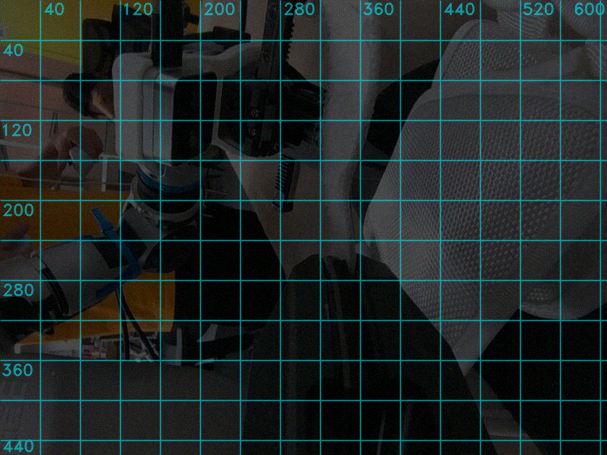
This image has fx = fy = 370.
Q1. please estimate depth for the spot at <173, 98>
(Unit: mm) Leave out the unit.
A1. 175

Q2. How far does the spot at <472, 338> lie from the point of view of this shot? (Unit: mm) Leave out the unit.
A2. 117

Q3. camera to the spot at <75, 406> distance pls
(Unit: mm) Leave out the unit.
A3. 232

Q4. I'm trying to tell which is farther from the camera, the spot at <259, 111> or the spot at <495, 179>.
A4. spot at <259, 111>

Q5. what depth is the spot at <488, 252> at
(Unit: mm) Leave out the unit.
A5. 112

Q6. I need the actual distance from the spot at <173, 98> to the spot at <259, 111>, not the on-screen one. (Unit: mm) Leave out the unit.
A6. 44

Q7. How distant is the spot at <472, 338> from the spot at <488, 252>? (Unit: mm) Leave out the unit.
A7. 28

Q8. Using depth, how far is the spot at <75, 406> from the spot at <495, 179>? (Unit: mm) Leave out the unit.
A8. 267

